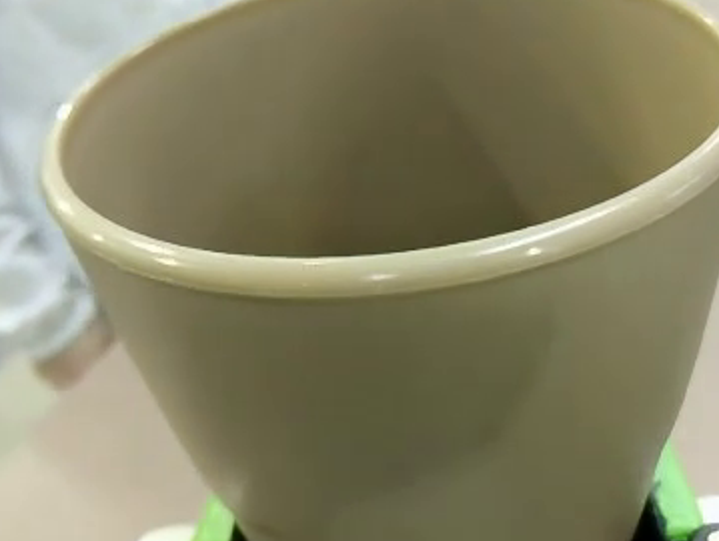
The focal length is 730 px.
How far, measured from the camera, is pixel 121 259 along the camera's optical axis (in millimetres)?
61

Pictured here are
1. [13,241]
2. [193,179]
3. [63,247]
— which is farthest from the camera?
[63,247]

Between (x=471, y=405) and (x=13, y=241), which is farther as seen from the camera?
(x=13, y=241)

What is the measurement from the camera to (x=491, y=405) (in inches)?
2.53

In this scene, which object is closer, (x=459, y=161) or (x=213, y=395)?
(x=213, y=395)

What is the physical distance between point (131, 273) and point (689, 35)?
71 millimetres

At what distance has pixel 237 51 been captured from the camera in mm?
102

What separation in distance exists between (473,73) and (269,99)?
0.106ft

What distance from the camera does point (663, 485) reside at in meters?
0.112

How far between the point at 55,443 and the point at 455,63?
271 mm

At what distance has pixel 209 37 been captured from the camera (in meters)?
0.098

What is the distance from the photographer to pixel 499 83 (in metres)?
0.111

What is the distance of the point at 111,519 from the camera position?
273 millimetres

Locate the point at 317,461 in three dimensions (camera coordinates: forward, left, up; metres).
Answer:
(0.070, 0.004, -0.019)

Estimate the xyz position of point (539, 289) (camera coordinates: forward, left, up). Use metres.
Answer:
(0.058, -0.015, -0.002)

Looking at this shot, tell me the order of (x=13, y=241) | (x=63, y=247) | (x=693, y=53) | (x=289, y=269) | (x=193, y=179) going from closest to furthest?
(x=289, y=269) < (x=693, y=53) < (x=193, y=179) < (x=13, y=241) < (x=63, y=247)

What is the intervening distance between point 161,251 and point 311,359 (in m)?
0.016

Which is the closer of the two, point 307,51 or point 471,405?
point 471,405

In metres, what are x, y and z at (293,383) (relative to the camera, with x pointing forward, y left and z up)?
(0.063, 0.006, -0.010)

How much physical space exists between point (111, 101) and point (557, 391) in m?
0.064

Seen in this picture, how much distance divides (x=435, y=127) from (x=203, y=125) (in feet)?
0.126

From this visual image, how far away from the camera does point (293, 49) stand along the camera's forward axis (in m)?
0.106

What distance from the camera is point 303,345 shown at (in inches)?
2.37
